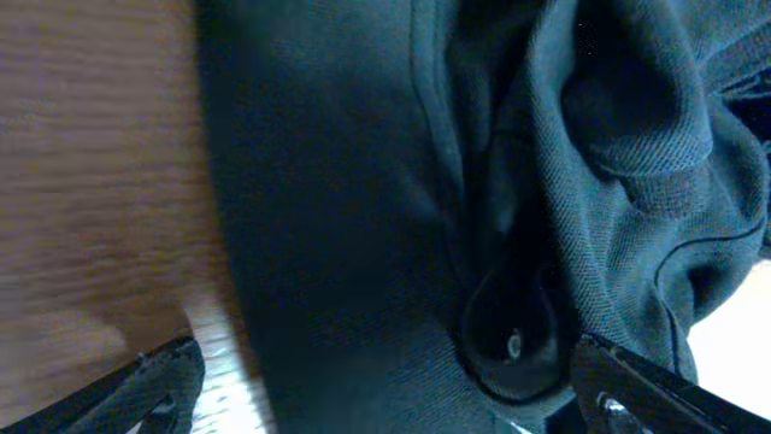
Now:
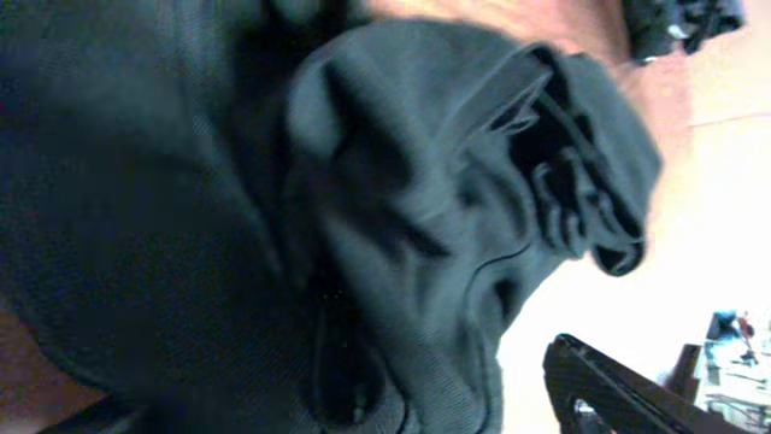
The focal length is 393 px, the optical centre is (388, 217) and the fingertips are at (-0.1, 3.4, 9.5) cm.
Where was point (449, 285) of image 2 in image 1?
[645, 252]
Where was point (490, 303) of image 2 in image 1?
[683, 287]
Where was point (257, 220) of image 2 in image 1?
[457, 154]
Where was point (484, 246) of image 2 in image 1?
[689, 224]
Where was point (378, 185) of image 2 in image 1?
[622, 122]
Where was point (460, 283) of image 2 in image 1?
[656, 255]
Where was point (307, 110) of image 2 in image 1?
[555, 33]
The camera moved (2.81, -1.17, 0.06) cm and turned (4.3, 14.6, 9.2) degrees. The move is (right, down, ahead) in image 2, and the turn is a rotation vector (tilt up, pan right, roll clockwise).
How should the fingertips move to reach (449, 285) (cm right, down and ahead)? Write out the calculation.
Same point in image 1: (645, 252)
Lens distortion: small
Corrected for the turn = (645, 252) rotated by (-4.3, -14.6, -9.2) degrees = (525, 247)
Disparity in x = 525 - 449 = 76 px
Pixels from centre = 525 - 388 = 137 px
Depth = (focal length · move right - pixels from centre · move ahead) / disparity = (393 · 2.81 - 137 · 0.06) / 76 = (1104.33 - 8.22) / 76 = 1096.11 / 76 = 14.4 cm
Right of the camera = (x - centre x) · depth / focal length = (449 - 388) · 14.4 / 393 = 2.2 cm
Down from the camera = (y - centre y) · depth / focal length = (285 - 217) · 14.4 / 393 = 2.5 cm
Offset = (right, down, depth) - fingertips = (2.2, 2.5, 14.4) - (-0.1, 3.4, 9.5) = (2.3, -0.9, 4.9) cm
Between the fingers? no
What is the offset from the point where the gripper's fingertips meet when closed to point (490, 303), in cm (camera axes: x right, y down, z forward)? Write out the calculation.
Same point in image 1: (683, 287)
Lens distortion: small
Corrected for the turn = (683, 287) rotated by (-4.3, -14.6, -9.2) degrees = (560, 271)
Disparity in x = 560 - 490 = 70 px
Pixels from centre = 560 - 388 = 172 px
Depth = (focal length · move right - pixels from centre · move ahead) / disparity = (393 · 2.81 - 172 · 0.06) / 70 = (1104.33 - 10.32) / 70 = 1094.01 / 70 = 15.6 cm
Right of the camera = (x - centre x) · depth / focal length = (490 - 388) · 15.6 / 393 = 4.0 cm
Down from the camera = (y - centre y) · depth / focal length = (303 - 217) · 15.6 / 393 = 3.4 cm
Offset = (right, down, depth) - fingertips = (4.0, 3.4, 15.6) - (-0.1, 3.4, 9.5) = (4.1, 0.0, 6.1) cm
Between the fingers? no
